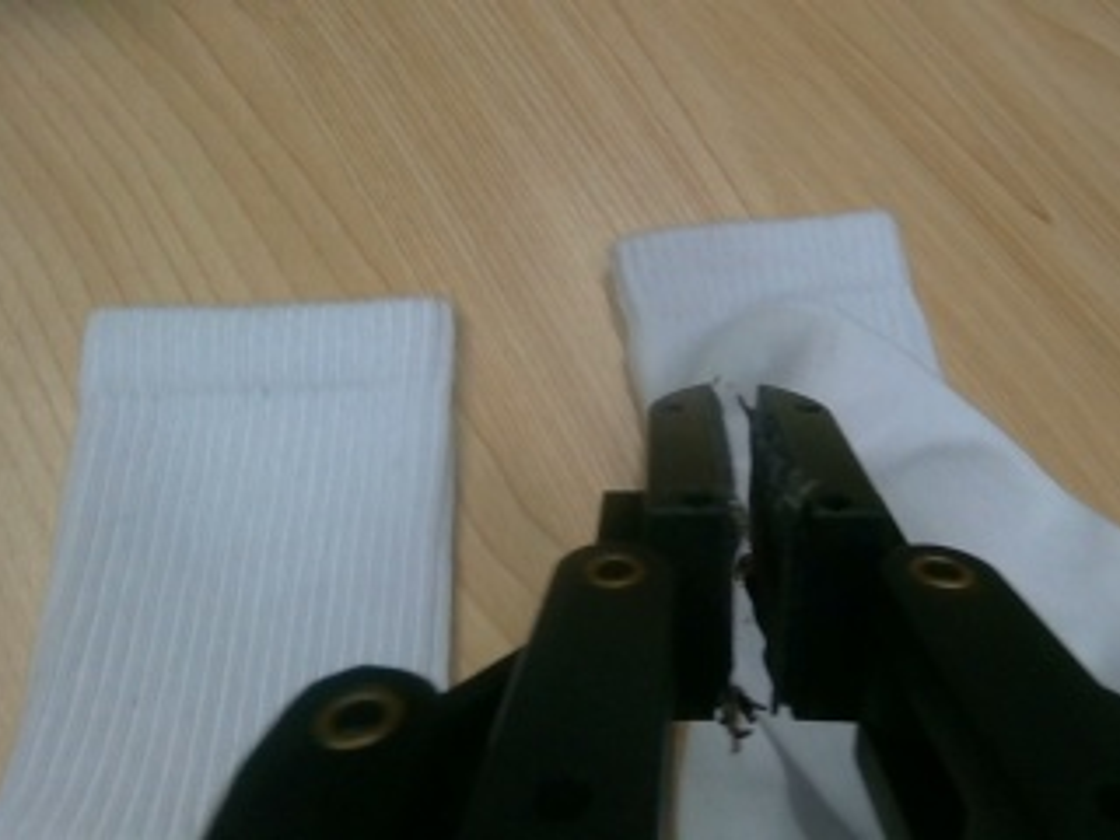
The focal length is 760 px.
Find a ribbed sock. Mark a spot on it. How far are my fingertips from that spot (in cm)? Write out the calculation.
Where the fingertips would meet: pixel (716, 478), depth ≈ 11.2 cm
Ribbed sock: pixel (246, 526), depth ≈ 14.4 cm
Forward = object depth - fingertip depth = 14.4 - 11.2 = 3.2 cm
Right of the fingertips ≈ -8.7 cm
Down from the fingertips ≈ 1.2 cm
Straight-line distance = sqrt(forward^2 + right^2 + down^2) = sqrt(3.2^2 + (-8.7)^2 + 1.2^2) = 9.3 cm
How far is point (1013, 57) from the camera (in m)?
0.222
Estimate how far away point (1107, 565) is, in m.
0.149
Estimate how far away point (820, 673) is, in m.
0.079
